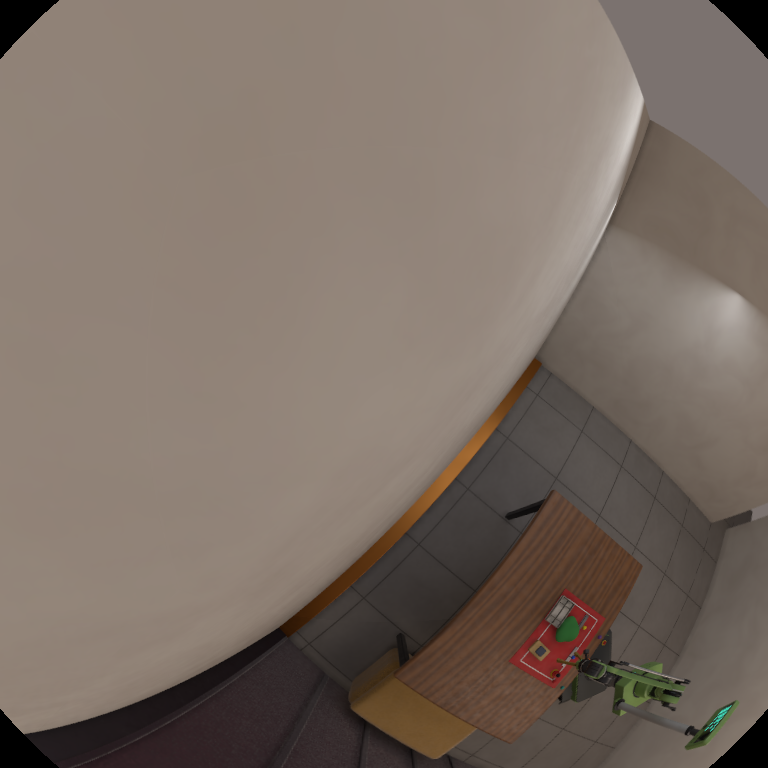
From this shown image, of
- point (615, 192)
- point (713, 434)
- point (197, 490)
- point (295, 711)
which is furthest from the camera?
point (713, 434)

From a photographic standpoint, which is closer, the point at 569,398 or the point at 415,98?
the point at 415,98

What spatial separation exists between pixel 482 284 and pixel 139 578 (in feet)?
1.113

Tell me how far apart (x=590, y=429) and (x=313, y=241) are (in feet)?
10.678

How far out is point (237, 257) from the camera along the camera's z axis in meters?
0.074

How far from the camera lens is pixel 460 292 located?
21.8 cm

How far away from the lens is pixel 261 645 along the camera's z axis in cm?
129.4

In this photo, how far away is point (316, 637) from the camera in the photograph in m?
1.688

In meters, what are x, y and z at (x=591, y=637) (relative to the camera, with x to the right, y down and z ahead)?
(1.211, 1.480, 1.020)

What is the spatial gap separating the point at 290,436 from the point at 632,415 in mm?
3307

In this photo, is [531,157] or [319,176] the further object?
[531,157]

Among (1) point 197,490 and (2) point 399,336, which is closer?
(1) point 197,490

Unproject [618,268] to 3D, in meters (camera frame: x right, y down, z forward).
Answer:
(1.743, -0.858, 1.665)

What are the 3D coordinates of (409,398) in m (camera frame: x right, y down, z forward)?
(0.024, 0.014, 0.289)

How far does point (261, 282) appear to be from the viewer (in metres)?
0.087

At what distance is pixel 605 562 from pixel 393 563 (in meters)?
1.502

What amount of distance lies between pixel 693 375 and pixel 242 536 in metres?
2.952

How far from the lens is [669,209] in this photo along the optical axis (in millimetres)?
1076

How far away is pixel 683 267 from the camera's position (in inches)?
48.11

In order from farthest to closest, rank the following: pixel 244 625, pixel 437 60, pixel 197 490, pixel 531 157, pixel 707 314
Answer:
pixel 707 314
pixel 244 625
pixel 531 157
pixel 197 490
pixel 437 60

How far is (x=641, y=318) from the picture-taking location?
173.2 cm

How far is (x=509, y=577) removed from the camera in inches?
51.01

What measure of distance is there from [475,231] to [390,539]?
228.2 cm
